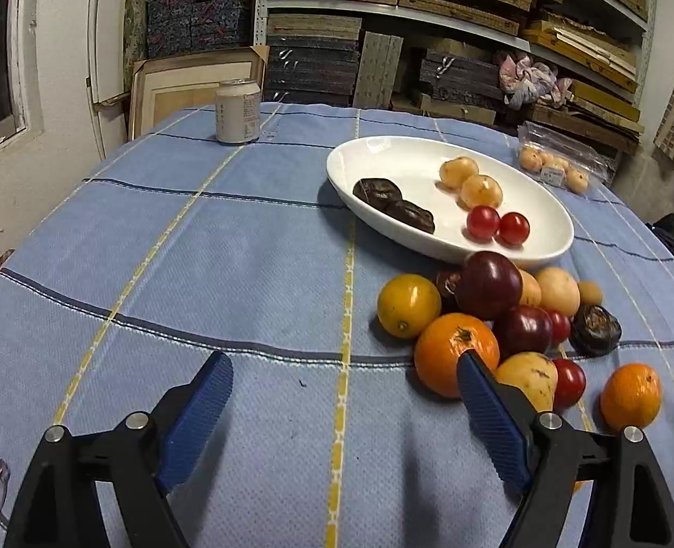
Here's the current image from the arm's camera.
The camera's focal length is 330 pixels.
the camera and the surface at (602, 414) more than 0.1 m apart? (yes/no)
Yes.
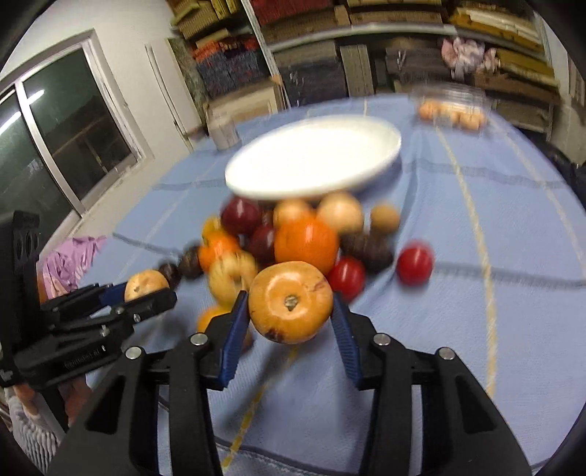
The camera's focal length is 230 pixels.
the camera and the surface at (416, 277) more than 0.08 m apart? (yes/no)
Yes.
